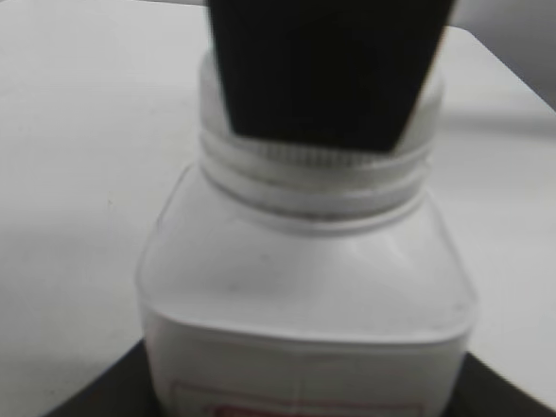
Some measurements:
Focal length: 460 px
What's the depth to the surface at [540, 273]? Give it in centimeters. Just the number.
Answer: 22
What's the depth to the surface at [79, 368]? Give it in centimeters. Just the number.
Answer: 16
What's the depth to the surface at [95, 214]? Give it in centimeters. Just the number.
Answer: 23
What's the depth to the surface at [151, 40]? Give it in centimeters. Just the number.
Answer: 45
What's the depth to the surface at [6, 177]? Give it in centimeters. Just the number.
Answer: 25
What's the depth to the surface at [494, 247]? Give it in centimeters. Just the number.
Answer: 23
